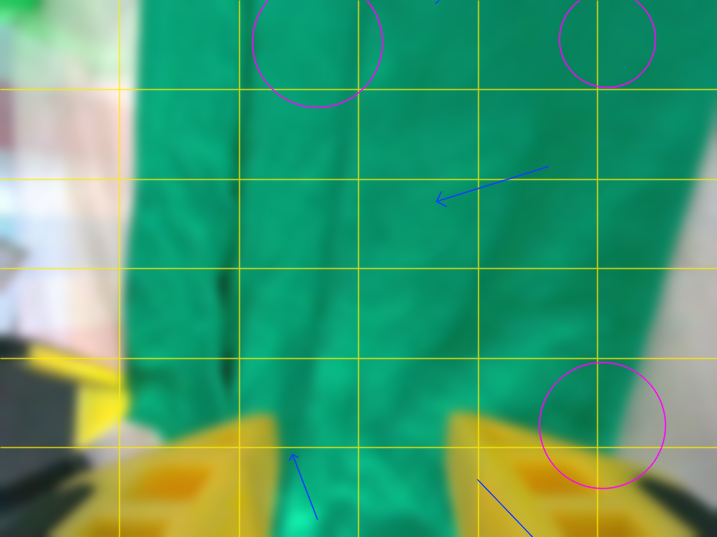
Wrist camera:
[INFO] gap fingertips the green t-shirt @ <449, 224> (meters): 0.061
